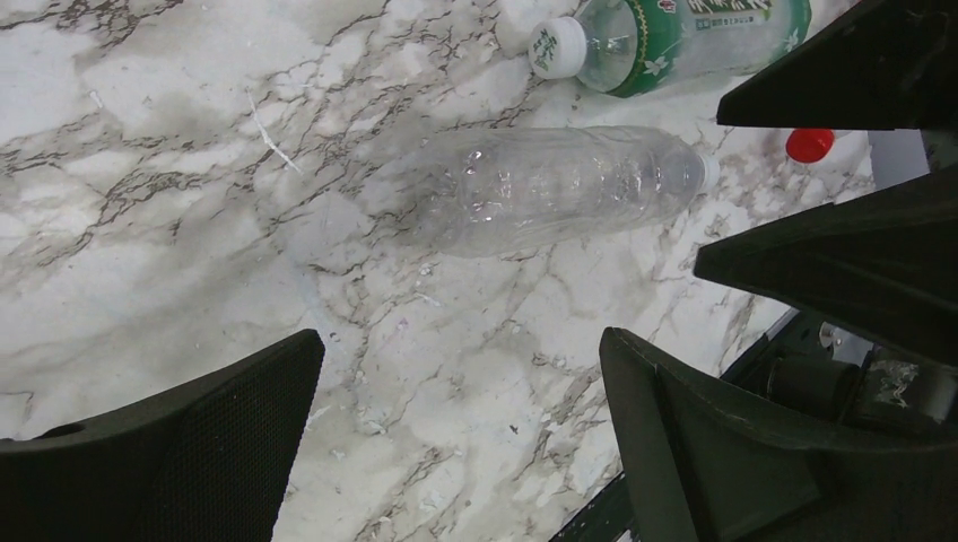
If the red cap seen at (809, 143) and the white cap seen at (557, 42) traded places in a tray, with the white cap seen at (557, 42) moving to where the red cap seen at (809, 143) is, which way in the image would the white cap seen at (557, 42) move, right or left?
Right.
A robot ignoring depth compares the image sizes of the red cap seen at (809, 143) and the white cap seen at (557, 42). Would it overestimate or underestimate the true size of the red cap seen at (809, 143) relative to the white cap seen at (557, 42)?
Underestimate.
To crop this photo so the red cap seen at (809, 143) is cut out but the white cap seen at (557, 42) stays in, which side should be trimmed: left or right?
Right.
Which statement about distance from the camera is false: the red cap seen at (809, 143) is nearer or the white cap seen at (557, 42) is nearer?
The red cap is nearer.
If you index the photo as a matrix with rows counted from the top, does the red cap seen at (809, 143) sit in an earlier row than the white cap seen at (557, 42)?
No.
